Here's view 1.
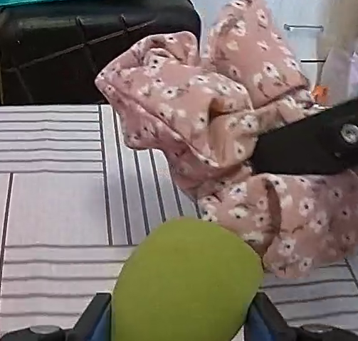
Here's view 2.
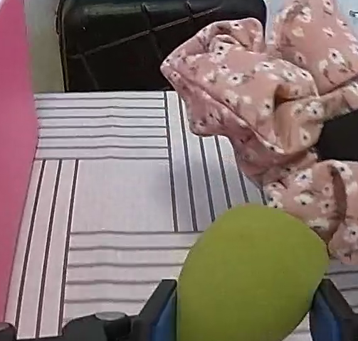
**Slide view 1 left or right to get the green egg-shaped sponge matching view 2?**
Right.

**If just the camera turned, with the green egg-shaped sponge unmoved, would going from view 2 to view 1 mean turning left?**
No.

